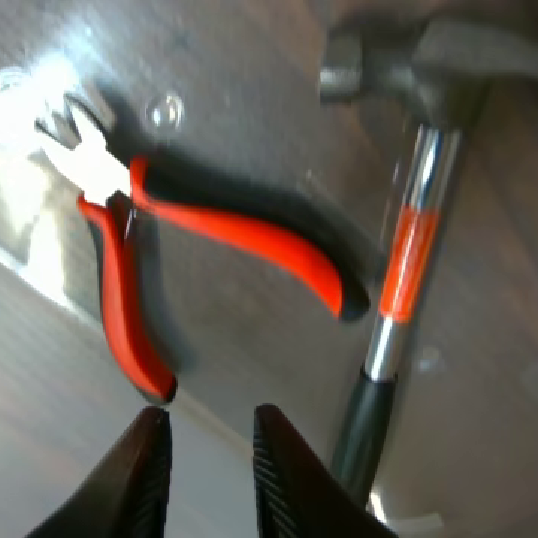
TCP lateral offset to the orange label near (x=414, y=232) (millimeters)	right: 60
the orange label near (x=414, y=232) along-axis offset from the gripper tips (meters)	0.059
